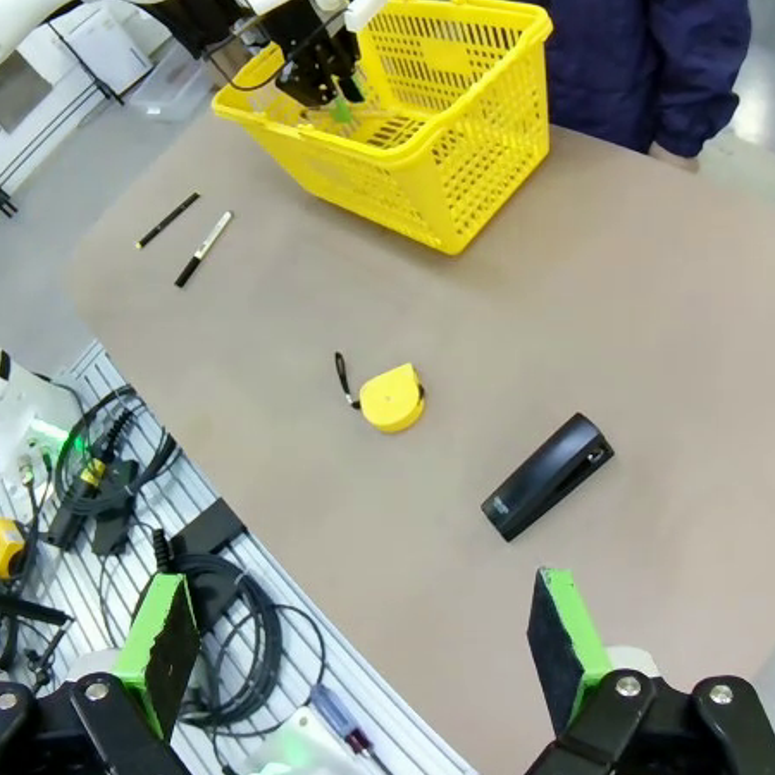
compared to the black stapler near (577, 448), the yellow basket near (446, 135) is more to the left in this shot.
For the black stapler near (577, 448) to get to the tape measure near (390, 400), it must be dragged across the image to the left.
Along the image's vertical axis, the black stapler near (577, 448) is displaced from the yellow basket near (446, 135) in this direction: down.
